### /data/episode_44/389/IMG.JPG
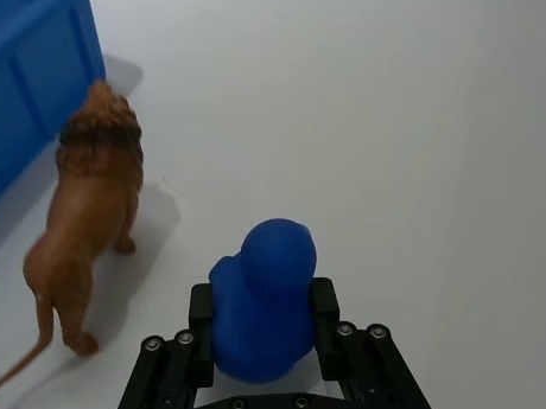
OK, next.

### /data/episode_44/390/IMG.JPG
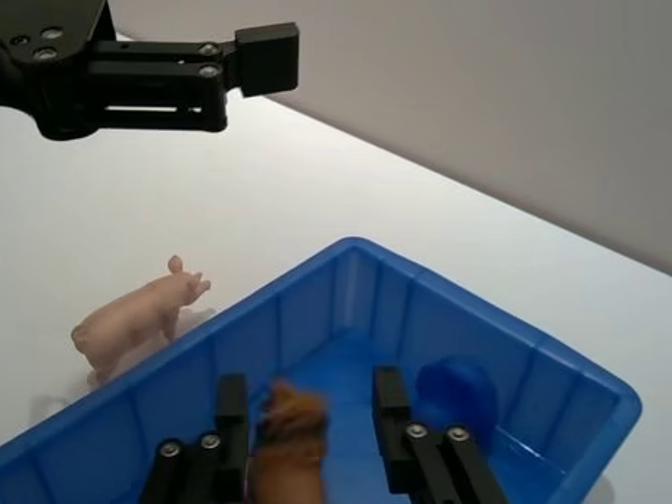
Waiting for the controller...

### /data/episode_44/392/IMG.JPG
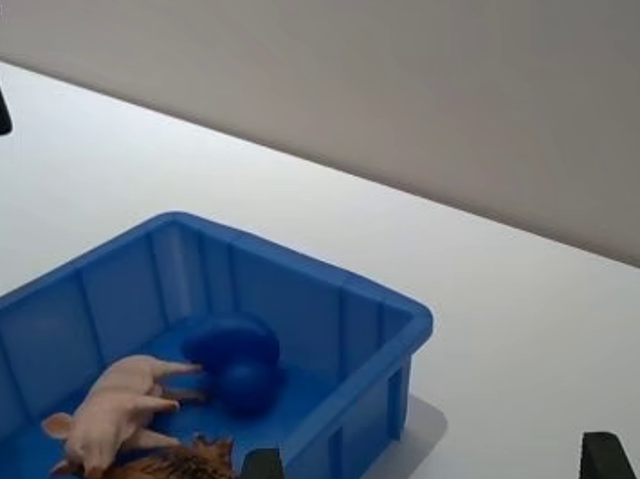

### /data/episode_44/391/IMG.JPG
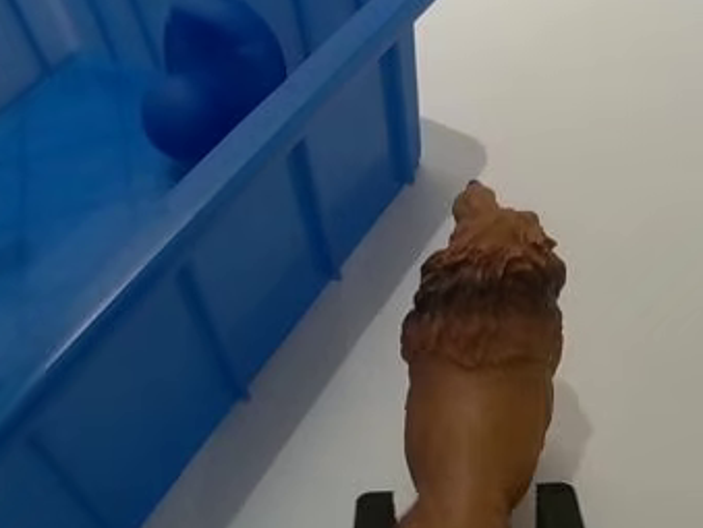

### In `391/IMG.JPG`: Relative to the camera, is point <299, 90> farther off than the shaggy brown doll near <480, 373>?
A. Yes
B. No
A

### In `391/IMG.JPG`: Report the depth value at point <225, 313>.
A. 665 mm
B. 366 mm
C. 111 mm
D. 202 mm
D

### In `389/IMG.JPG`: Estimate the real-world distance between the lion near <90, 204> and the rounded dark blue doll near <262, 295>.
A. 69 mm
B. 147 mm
A

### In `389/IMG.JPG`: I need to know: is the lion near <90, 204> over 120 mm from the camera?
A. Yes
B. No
A

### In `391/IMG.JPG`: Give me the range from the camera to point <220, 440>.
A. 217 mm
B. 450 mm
A

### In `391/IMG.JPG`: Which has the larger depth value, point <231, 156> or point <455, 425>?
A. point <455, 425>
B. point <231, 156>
B

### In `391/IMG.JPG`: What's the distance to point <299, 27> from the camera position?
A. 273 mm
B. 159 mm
A

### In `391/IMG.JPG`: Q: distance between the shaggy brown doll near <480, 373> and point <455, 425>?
12 mm

